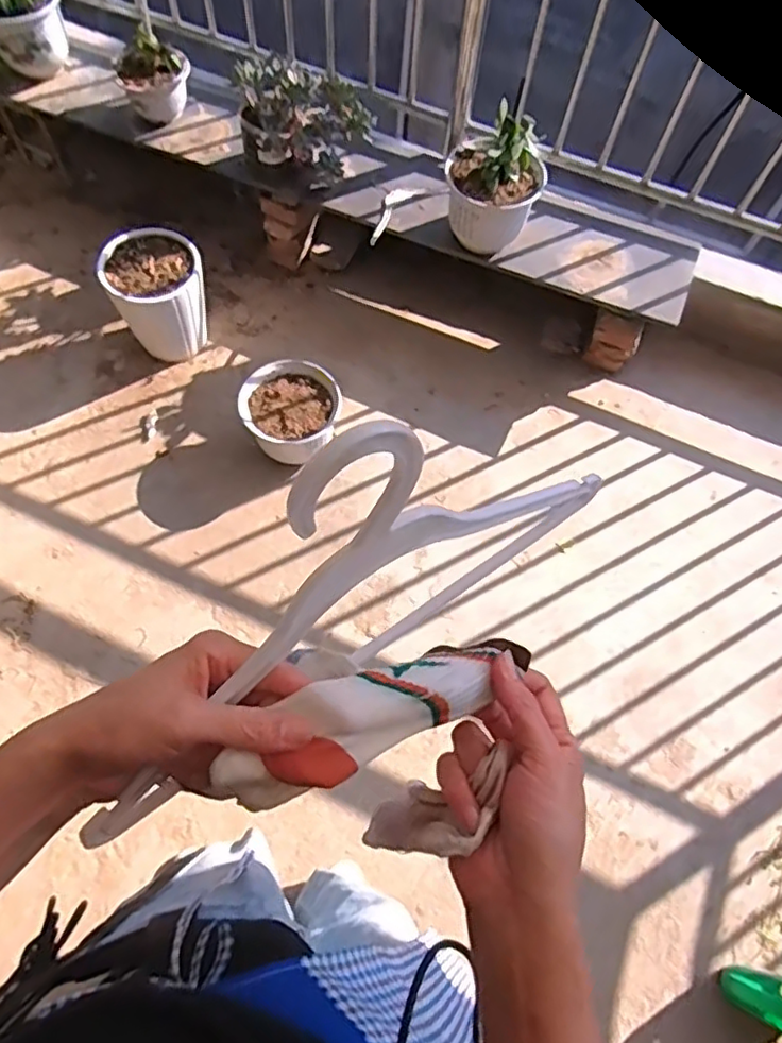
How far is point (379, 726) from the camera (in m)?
0.328
